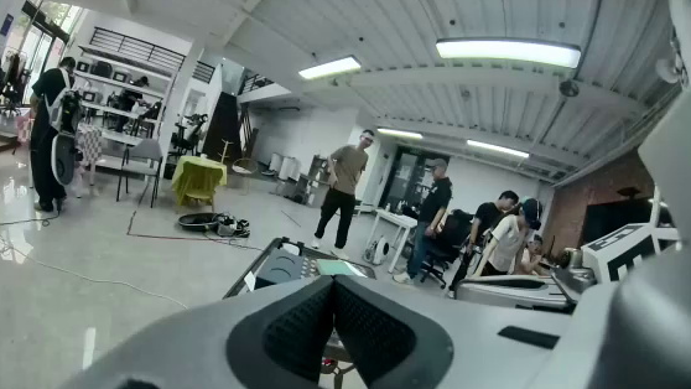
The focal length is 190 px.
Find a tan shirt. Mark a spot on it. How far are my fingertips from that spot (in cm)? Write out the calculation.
Where the fingertips would meet: pixel (344, 270), depth ≈ 11.0 cm
Tan shirt: pixel (351, 160), depth ≈ 239.3 cm
Ahead = object depth - fingertip depth = 239.3 - 11.0 = 228.3 cm
Right of the fingertips ≈ 23.9 cm
Down from the fingertips ≈ -37.2 cm
Straight-line distance = sqrt(ahead^2 + right^2 + down^2) = sqrt(228.3^2 + 23.9^2 + (-37.2)^2) = 232.5 cm
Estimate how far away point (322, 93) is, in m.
4.390
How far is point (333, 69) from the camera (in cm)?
239.1
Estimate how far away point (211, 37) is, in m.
2.648
